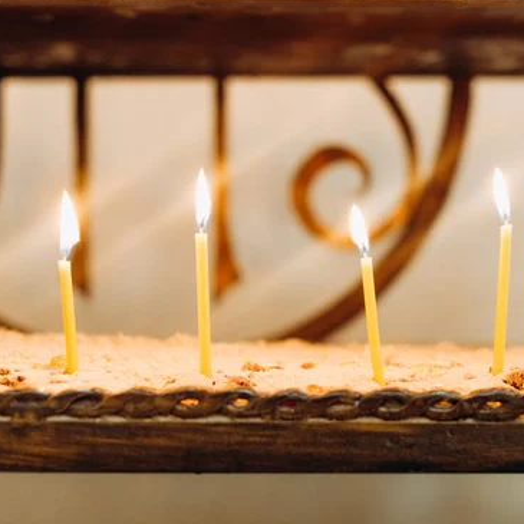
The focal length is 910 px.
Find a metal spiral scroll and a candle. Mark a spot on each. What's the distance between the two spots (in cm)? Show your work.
Metal spiral scroll: at (404, 216), depth ≈ 66.2 cm
Candle: at (501, 273), depth ≈ 45.9 cm
Offset in the image plane ≈ 4.8 cm
Depth offset = 66.2 − 45.9 = 20.3 cm
Straight-line distance = √(offset in the image plane² + depth offset²) = √(4.8² + 20.3²) = 20.9 cm
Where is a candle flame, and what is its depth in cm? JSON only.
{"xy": [68, 226], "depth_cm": 45.2}
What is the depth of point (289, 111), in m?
0.671
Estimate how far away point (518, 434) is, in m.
0.414
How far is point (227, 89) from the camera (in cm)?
66.5
